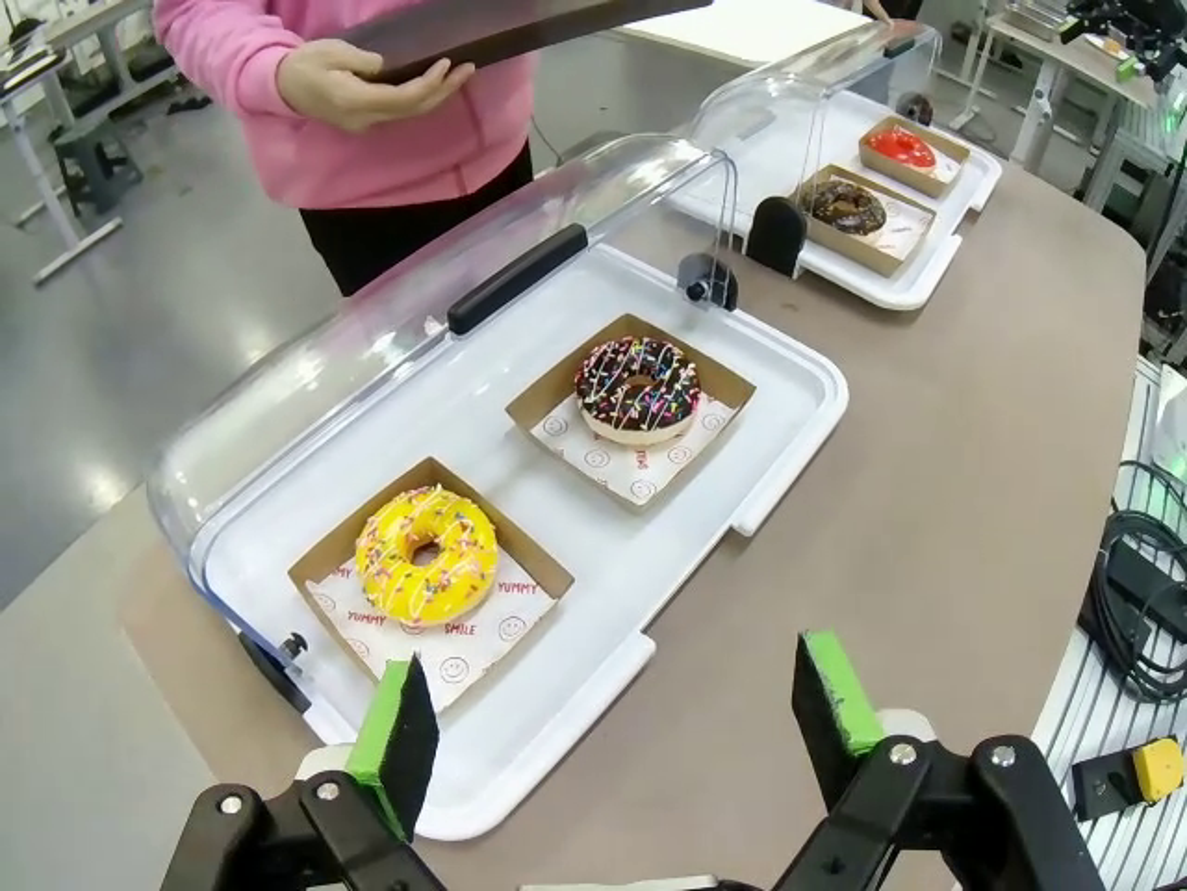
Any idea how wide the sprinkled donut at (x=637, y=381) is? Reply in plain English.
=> 8.9 cm
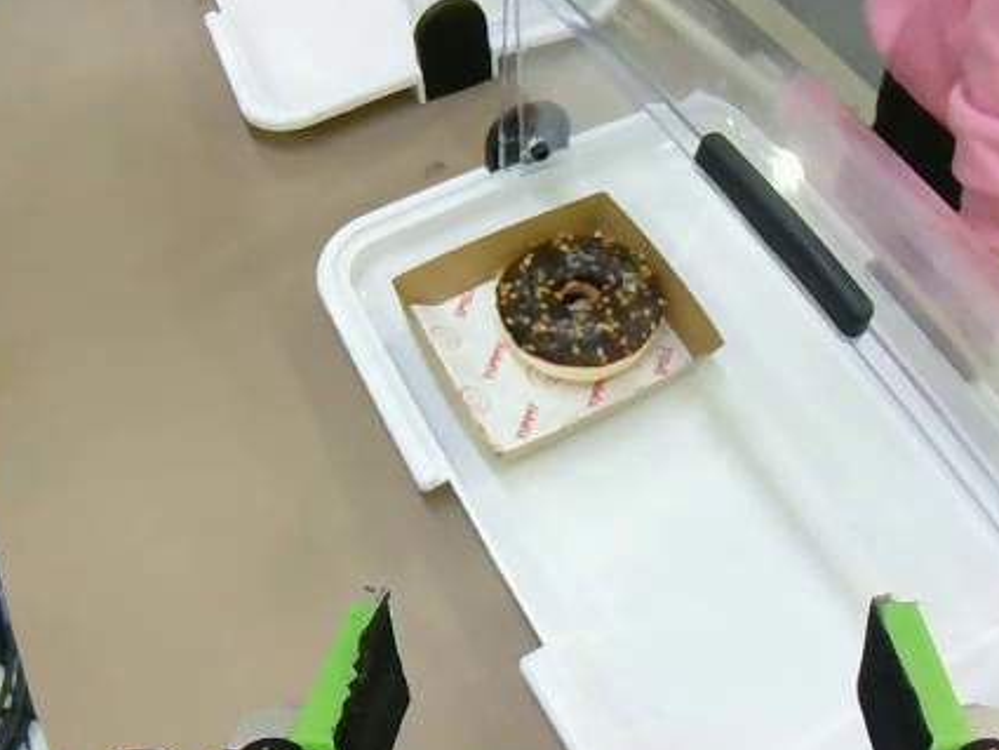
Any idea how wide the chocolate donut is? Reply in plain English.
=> 9.2 cm
